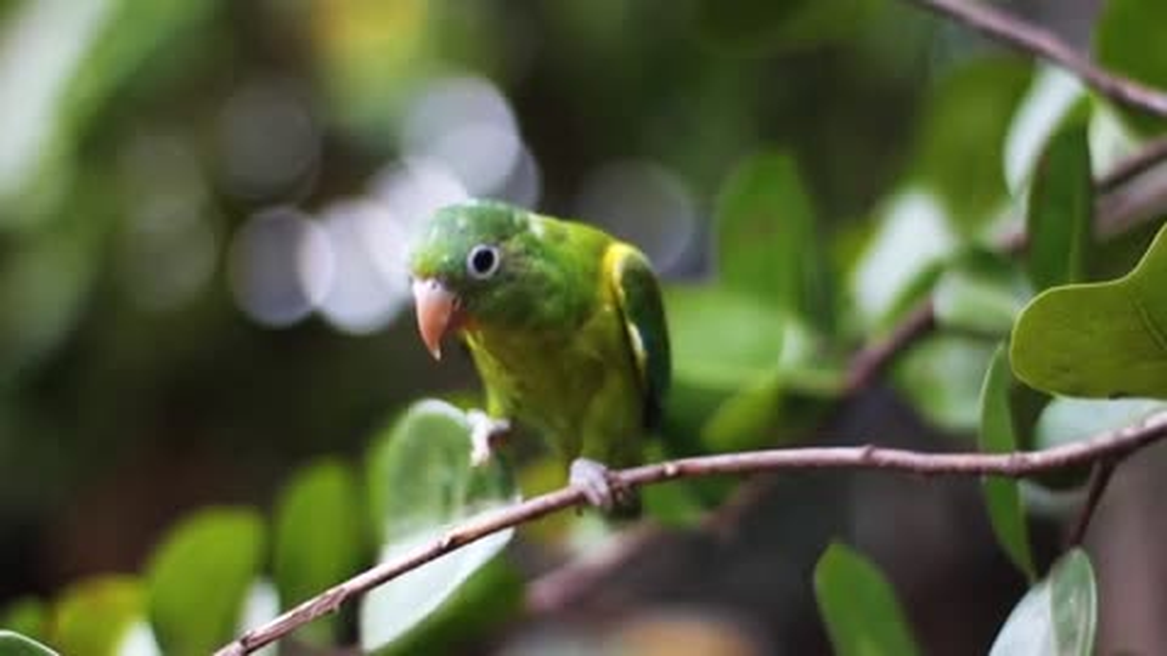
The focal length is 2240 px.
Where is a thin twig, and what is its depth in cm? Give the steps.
Position in the image: (1092, 499)
Edge pixels: (1073, 545), (1109, 460)
Span in the image = sqrt((1109 - 1073)**2 + (545 - 460)**2) = 92 px
True span ~ 2.6 cm
Depth = focal length * true span / span in the image = 2240 * 2.6 / 92 = 63.3 cm
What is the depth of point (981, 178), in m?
0.873
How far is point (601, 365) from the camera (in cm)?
77.4
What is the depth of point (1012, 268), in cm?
75.2
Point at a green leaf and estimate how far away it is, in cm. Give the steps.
Position in the image: (1000, 445)
Edge pixels: (998, 348), (1029, 579)
Span in the image = sqrt((1029 - 998)**2 + (579 - 348)**2) = 233 px
True span ~ 6.7 cm
Depth = focal length * true span / span in the image = 2240 * 6.7 / 233 = 64.4 cm
